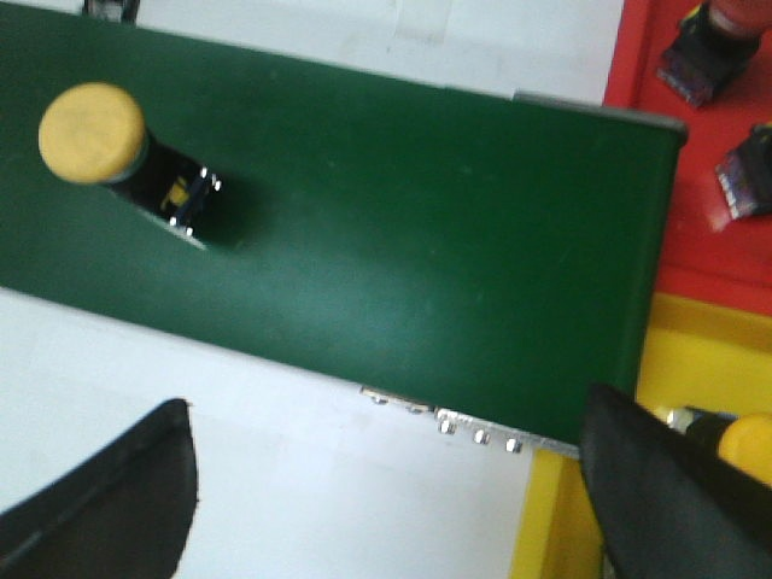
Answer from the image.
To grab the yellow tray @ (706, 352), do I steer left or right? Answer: right
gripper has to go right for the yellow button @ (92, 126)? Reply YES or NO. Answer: NO
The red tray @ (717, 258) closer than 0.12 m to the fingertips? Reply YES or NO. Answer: NO
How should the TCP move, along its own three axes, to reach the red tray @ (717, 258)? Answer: right: 0.173 m; down: 0.032 m; forward: 0.204 m
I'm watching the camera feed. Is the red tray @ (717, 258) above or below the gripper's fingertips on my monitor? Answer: above
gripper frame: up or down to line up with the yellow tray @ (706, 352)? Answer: down
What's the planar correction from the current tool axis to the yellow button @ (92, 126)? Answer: left: 0.103 m; up: 0.047 m
